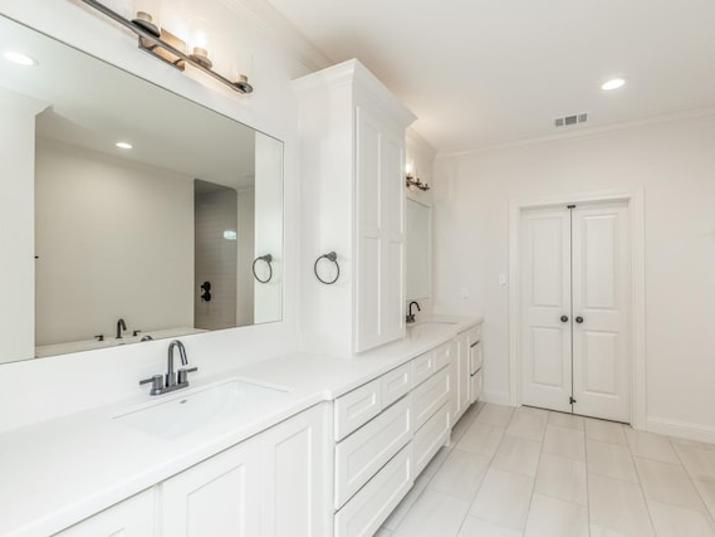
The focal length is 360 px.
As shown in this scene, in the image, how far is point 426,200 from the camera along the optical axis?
3834 millimetres

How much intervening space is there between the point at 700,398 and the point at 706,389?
87mm

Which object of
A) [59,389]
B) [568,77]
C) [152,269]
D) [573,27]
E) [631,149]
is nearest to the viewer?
[59,389]

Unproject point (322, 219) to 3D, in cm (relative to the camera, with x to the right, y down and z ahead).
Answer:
(-20, -28, 207)

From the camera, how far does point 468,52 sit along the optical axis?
7.12 ft

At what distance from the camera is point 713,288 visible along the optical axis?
111 inches

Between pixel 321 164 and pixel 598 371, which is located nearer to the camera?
pixel 321 164

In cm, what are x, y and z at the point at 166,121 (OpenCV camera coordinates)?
(-81, -62, 154)

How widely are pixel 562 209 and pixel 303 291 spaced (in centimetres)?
277

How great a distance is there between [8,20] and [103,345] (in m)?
1.05

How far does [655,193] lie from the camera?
3011mm

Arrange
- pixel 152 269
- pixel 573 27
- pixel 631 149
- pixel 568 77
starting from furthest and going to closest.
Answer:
pixel 631 149 → pixel 568 77 → pixel 573 27 → pixel 152 269

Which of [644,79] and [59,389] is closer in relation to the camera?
[59,389]

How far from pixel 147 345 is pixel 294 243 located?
0.95 m

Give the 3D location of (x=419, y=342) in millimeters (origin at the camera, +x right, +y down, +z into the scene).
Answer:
(415, 497, 2392)

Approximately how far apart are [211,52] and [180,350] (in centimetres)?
133

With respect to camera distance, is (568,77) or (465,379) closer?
(568,77)

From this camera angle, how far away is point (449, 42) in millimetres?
2080

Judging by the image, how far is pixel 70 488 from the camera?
2.63ft

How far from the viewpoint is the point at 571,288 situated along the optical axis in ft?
11.2

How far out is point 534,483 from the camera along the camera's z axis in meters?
2.29

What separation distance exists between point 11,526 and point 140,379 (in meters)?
0.73

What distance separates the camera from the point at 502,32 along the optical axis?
1.98 m
